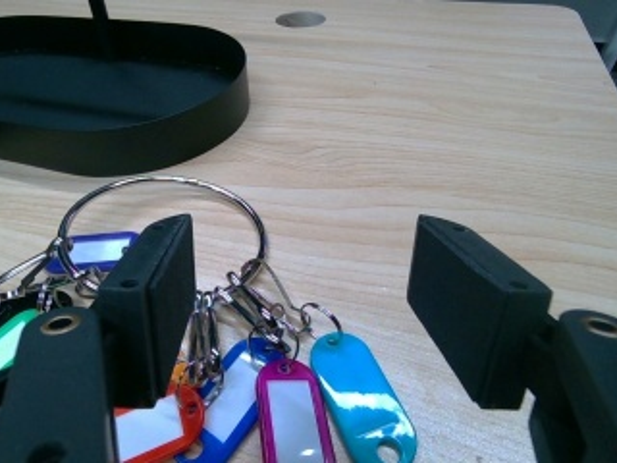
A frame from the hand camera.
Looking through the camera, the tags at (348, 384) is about 13.6 centimeters away.
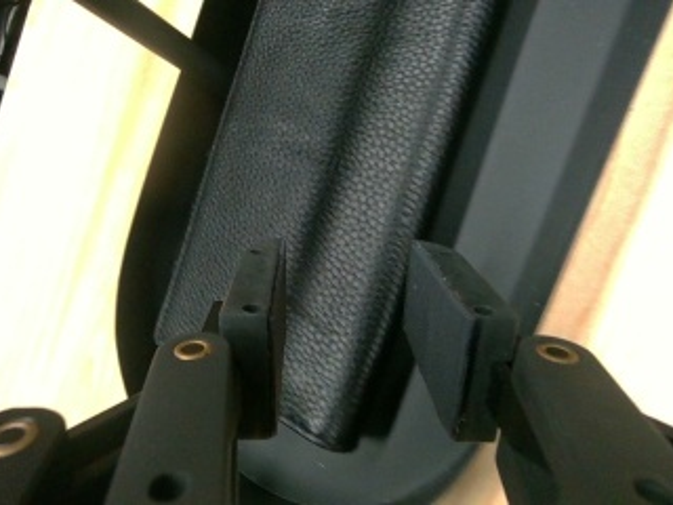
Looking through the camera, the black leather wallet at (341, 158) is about 16.4 centimeters away.
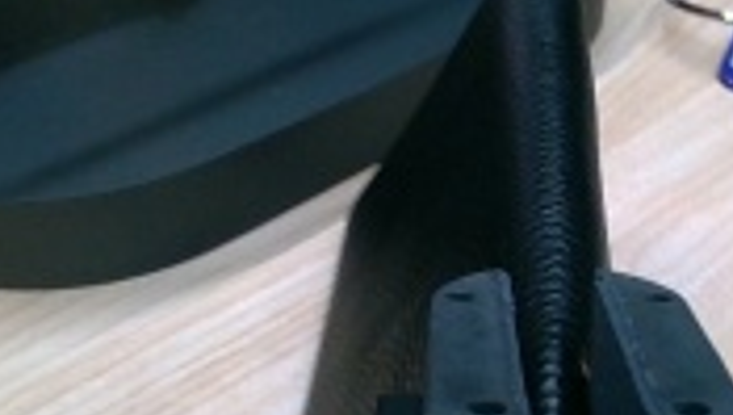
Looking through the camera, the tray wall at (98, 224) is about 25.0 centimeters away.
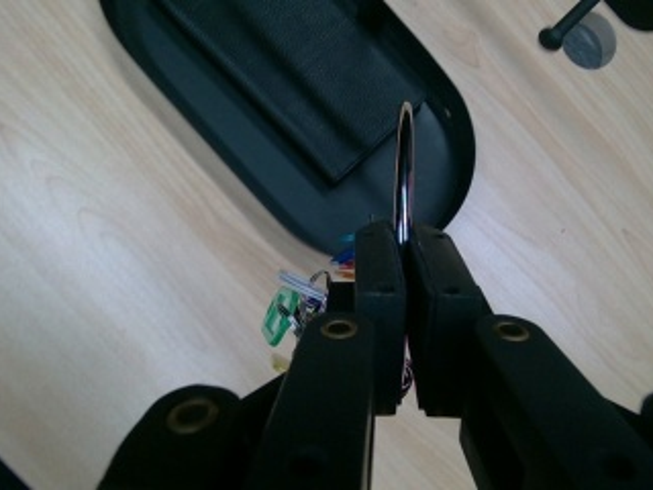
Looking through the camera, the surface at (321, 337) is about 7.3 centimeters away.
